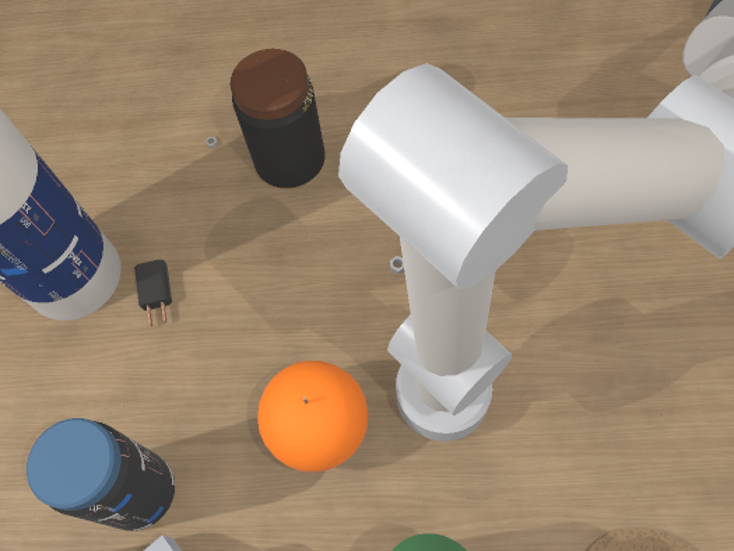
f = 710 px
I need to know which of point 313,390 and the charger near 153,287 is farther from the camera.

The charger near 153,287

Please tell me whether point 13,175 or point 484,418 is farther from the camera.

Point 484,418

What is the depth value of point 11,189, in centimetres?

46.4 cm

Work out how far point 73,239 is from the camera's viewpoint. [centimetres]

54.2 cm

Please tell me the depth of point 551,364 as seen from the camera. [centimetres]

57.1 cm

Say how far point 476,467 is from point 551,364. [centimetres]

10.4 cm

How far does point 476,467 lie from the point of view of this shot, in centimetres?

53.9 cm

